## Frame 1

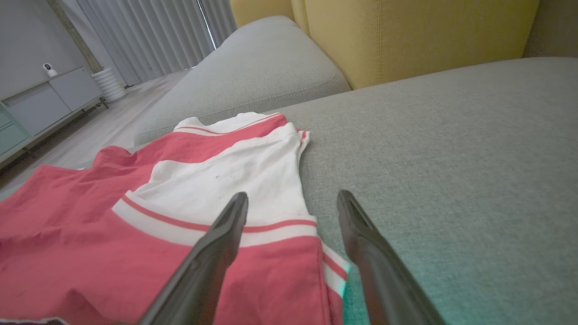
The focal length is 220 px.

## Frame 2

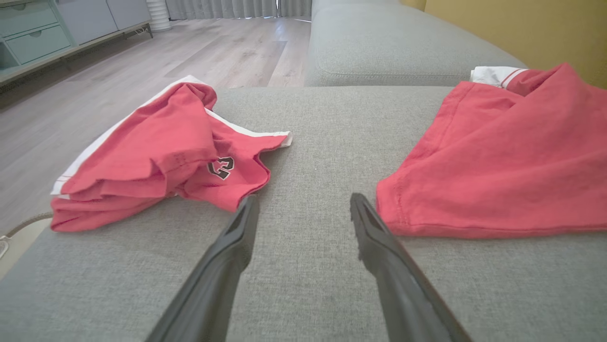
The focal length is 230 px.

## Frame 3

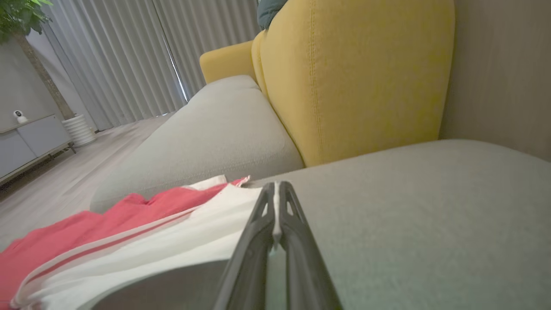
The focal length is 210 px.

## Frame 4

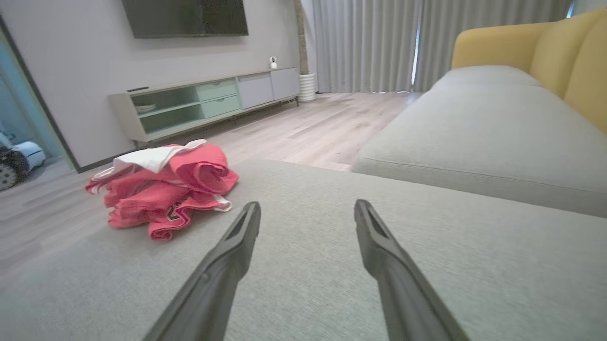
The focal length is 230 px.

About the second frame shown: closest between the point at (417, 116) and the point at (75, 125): The point at (417, 116)
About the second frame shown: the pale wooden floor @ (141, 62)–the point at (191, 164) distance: 220 centimeters
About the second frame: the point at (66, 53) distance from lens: 154 centimeters
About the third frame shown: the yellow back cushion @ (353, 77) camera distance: 38 centimeters
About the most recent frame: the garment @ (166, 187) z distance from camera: 34 centimeters
